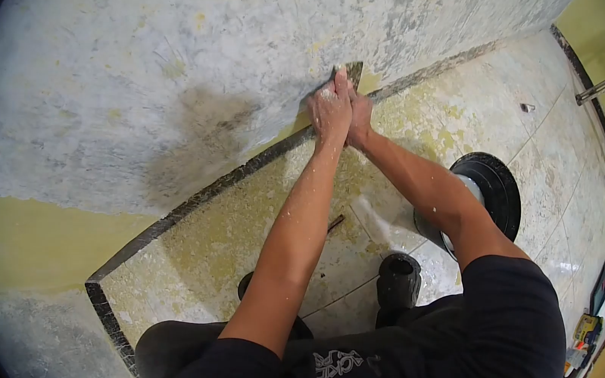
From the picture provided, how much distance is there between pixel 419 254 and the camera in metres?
0.574

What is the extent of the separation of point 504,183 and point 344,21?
0.471m

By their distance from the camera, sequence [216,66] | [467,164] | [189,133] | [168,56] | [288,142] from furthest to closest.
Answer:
[288,142], [467,164], [189,133], [216,66], [168,56]

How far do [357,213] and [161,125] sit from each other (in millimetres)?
505

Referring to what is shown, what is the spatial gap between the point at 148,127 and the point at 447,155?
73.2 centimetres

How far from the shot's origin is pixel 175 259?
2.109 feet

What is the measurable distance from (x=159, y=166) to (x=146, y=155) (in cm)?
4.9

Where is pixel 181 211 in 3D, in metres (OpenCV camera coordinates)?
(-0.350, 0.066, 0.607)

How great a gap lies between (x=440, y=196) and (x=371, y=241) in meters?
0.330

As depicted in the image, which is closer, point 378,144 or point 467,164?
point 378,144

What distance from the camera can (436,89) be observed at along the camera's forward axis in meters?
0.623

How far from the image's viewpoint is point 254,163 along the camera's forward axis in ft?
1.933

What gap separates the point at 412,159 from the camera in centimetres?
33.4

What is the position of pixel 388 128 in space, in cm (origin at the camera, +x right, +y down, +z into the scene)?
(25.0, -17.5, 62.6)

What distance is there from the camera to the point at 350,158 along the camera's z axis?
2.055 ft

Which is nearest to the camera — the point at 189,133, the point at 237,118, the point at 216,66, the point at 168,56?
the point at 168,56

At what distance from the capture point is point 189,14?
0.149m

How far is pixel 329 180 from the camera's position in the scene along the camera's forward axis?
0.360 meters

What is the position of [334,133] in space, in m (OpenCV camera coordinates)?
(0.052, -0.090, 0.369)

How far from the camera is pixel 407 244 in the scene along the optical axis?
1.918 feet

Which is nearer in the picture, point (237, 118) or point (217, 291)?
point (237, 118)

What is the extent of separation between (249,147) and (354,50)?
0.292 m

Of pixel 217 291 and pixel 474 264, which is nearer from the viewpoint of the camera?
pixel 474 264
